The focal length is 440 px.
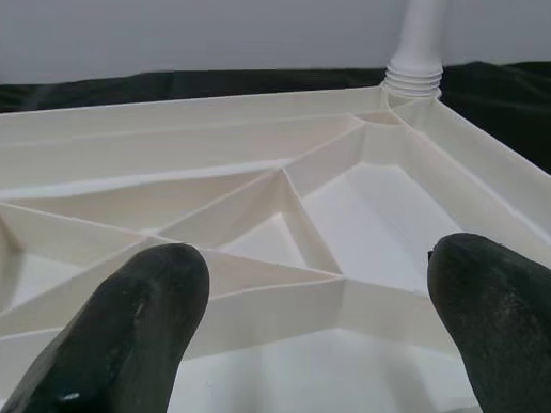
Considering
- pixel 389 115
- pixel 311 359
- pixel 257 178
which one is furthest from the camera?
pixel 389 115

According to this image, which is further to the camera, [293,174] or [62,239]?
[293,174]

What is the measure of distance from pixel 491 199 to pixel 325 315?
0.127m

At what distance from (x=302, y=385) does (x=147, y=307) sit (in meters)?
0.121

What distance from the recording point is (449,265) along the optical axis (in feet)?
0.302

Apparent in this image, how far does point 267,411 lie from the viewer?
16.0 cm

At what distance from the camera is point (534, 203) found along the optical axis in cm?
23.9

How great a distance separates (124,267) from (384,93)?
1.012 ft

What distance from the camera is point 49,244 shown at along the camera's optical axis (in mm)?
220

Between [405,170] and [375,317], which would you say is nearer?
[375,317]

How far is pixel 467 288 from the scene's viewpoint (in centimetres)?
8.4

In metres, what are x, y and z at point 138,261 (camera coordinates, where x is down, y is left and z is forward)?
(0.011, 0.027, 0.084)

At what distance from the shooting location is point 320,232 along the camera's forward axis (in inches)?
9.04

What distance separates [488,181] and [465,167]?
0.020 m

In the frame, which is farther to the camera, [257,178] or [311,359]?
[257,178]

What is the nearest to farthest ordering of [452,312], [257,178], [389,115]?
[452,312], [257,178], [389,115]

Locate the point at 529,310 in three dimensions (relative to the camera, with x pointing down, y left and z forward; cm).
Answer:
(1.6, -3.9, 6.6)

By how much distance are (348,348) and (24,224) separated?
0.172 m

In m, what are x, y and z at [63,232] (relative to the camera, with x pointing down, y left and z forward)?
(0.013, 0.106, 0.217)

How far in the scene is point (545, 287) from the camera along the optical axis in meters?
0.069

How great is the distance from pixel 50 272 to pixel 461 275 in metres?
0.196

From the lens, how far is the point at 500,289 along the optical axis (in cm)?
7.3

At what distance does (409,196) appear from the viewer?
281 millimetres
